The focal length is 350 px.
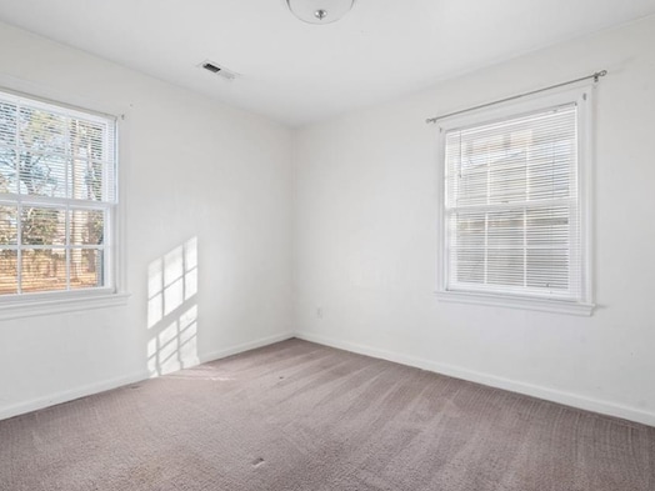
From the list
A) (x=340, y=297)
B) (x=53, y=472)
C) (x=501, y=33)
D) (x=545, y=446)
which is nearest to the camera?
(x=53, y=472)

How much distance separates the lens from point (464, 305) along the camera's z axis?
127 inches

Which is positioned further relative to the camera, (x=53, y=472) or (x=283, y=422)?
(x=283, y=422)

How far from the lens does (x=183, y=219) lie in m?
3.34

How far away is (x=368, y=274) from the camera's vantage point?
387cm

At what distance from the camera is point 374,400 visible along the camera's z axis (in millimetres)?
2757

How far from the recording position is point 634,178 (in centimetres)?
252

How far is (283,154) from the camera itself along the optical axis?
174 inches

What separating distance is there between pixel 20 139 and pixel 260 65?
73.8 inches

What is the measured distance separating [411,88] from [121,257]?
306 cm

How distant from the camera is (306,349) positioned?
402 centimetres

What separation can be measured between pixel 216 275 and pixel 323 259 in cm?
128

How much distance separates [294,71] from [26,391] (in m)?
3.23

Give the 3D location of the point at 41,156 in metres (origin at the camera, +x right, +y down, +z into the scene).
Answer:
(-2.12, -0.66, 2.50)

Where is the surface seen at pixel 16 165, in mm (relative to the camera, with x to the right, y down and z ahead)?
(-2203, -567, 2376)

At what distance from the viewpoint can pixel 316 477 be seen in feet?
6.04

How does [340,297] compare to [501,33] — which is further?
[340,297]

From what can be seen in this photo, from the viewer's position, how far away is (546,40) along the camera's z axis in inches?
107

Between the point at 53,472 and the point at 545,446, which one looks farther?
the point at 545,446

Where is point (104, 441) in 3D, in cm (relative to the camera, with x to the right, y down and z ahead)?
(-138, 121, 209)

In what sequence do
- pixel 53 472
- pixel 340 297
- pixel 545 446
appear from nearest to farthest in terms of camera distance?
pixel 53 472 → pixel 545 446 → pixel 340 297

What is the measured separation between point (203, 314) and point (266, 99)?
232cm

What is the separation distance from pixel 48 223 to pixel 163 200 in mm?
896
